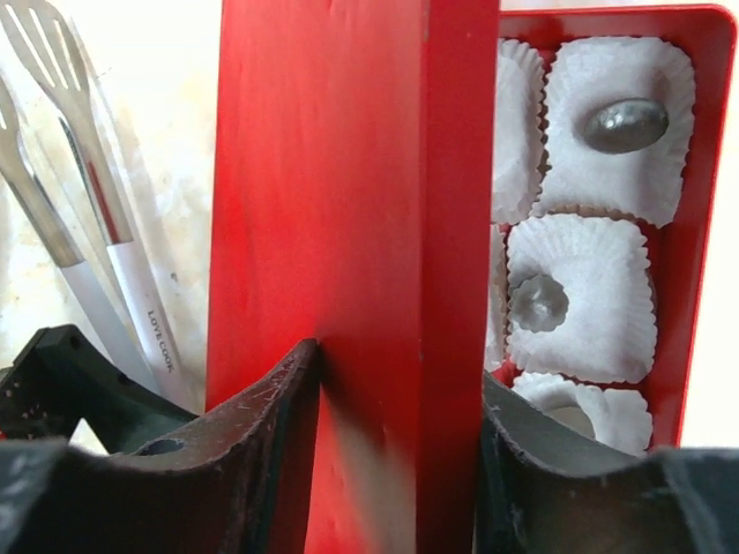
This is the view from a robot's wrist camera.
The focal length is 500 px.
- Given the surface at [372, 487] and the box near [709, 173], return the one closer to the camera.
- The surface at [372, 487]
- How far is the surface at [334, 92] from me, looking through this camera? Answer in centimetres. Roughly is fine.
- Approximately 12 centimetres
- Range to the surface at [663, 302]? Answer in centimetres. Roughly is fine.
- Approximately 25 centimetres
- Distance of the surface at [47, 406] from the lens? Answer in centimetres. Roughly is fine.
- Approximately 25 centimetres
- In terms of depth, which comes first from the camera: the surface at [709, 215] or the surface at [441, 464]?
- The surface at [441, 464]
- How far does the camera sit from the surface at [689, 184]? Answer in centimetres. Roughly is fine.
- Approximately 24 centimetres
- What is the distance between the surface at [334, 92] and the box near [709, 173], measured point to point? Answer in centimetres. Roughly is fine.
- Approximately 21 centimetres
